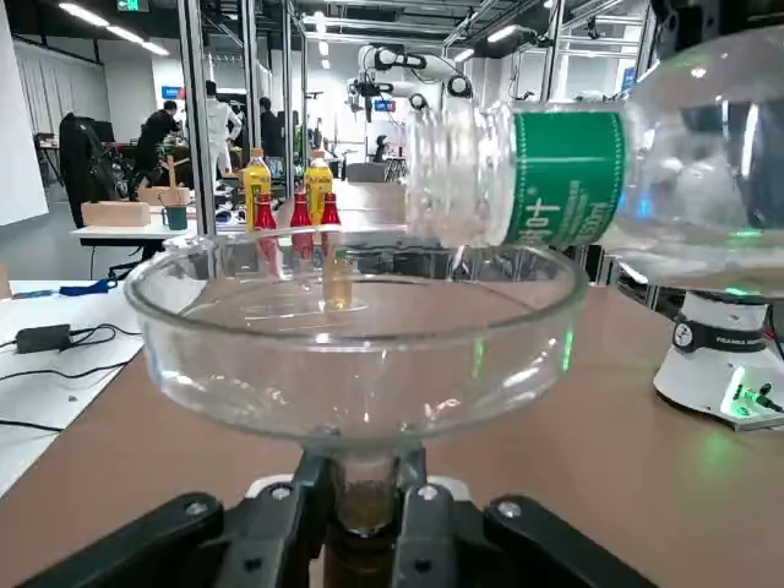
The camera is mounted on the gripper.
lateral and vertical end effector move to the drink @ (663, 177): 10.4cm right, 9.3cm up
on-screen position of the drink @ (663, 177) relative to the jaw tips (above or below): above
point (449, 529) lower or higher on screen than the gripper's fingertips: lower
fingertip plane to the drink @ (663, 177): 2.6cm
